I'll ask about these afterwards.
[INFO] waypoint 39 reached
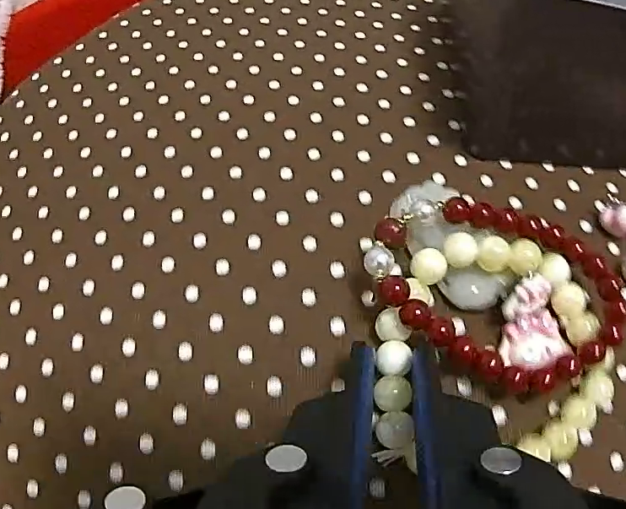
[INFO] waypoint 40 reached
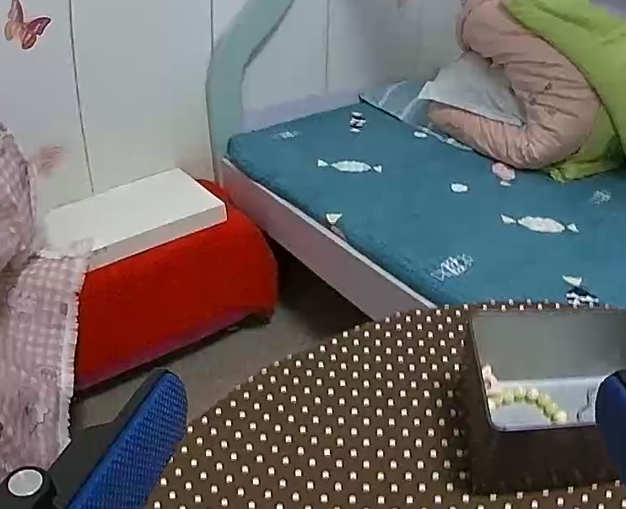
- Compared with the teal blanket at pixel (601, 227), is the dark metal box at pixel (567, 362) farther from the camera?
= nope
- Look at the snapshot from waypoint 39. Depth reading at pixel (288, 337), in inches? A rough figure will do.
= 5
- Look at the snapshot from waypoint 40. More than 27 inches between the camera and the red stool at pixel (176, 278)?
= yep
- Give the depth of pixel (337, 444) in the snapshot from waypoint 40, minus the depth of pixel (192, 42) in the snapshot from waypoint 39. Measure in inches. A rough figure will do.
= 4
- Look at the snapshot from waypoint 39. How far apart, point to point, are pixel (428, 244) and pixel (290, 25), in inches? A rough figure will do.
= 5
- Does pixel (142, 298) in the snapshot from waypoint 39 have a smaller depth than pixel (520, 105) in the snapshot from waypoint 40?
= yep
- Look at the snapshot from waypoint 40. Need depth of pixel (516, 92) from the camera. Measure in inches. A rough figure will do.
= 50
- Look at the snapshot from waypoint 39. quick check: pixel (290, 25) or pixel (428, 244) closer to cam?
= pixel (428, 244)
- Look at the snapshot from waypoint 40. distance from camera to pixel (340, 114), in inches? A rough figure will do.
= 65
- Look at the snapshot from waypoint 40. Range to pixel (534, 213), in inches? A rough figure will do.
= 44
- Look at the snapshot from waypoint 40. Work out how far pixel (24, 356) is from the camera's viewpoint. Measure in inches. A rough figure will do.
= 37
